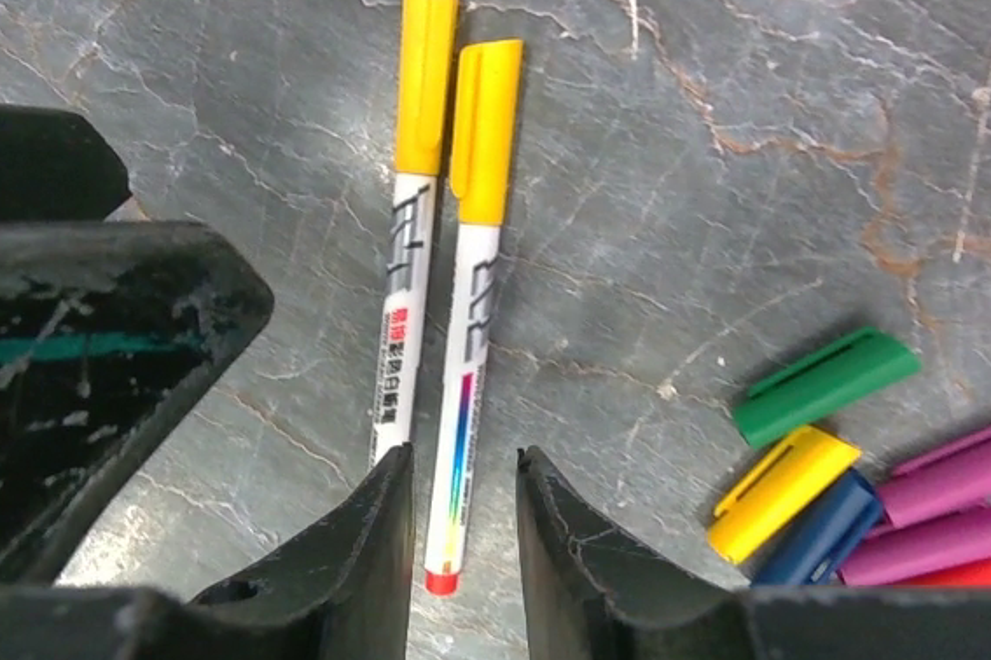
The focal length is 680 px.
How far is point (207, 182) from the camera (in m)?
0.17
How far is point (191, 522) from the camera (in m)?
0.20
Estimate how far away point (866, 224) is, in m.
0.16
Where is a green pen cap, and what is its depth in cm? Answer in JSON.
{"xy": [864, 362], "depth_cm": 15.7}
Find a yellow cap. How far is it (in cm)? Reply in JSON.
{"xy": [479, 158], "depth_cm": 15.4}
